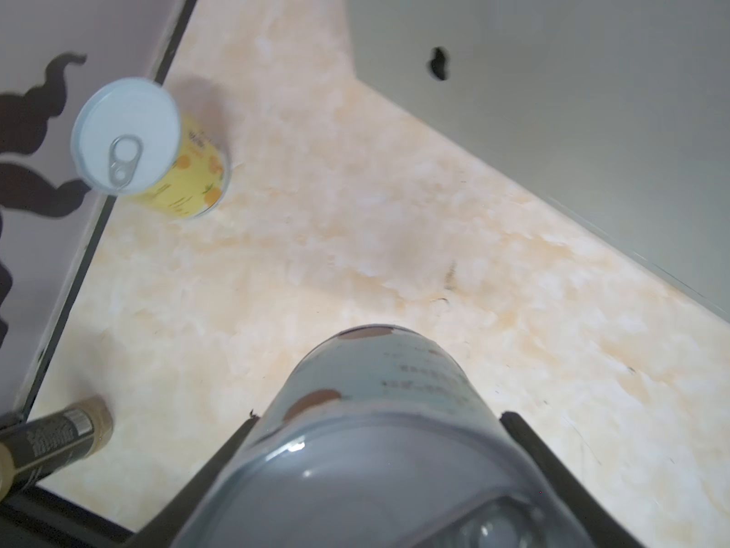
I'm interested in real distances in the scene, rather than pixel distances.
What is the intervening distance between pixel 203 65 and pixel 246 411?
0.918 feet

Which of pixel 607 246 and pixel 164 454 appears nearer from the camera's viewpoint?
pixel 607 246

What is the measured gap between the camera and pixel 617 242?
0.715 feet

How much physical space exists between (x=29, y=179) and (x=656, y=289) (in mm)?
514

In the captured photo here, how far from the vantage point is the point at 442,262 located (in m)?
0.24

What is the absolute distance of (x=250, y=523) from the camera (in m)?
0.07

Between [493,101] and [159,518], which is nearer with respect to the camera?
[159,518]

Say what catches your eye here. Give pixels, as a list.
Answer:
- pale blue can (373, 375)

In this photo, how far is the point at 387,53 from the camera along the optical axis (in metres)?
0.20

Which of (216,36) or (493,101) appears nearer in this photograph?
(493,101)

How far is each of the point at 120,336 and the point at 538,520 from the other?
0.30m

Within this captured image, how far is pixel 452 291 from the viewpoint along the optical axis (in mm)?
235

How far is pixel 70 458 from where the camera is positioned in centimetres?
22.2

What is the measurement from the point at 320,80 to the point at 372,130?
63 mm

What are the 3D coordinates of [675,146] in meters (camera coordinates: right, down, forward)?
(0.140, -0.054, 0.131)

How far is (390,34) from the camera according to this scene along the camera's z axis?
18.5 centimetres

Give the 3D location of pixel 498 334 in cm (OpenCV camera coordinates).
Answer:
(10.1, 4.2, 23.0)

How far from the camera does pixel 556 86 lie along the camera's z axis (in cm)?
14.2
